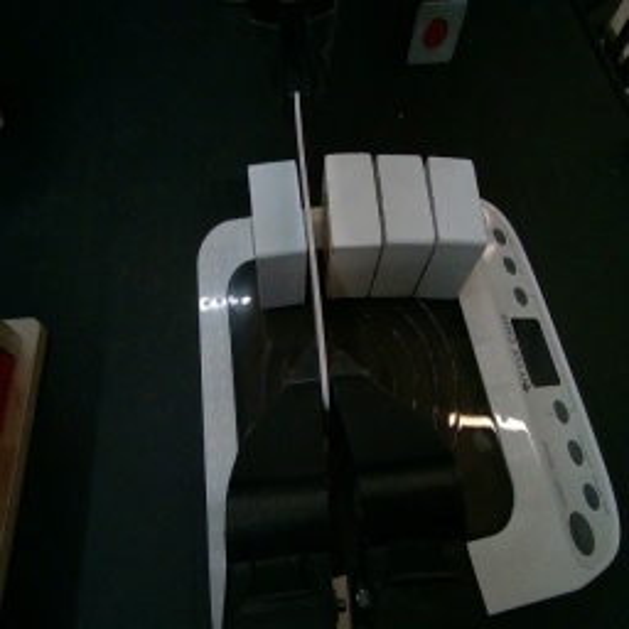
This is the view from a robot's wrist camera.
Which sits further from the lens, the point at x=504, y=320 or point x=101, y=534? Tell me briefly.

The point at x=504, y=320.

Quick one: depth of point x=613, y=57? A rough figure will do. Tell me briefly.

Roughly 32 cm.

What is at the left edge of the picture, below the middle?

It is part of a light wooden-looking frame or box with a red area inside.

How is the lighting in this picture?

Dim, with a few bright reflections

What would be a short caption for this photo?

Gripper above white blocks on a cooker

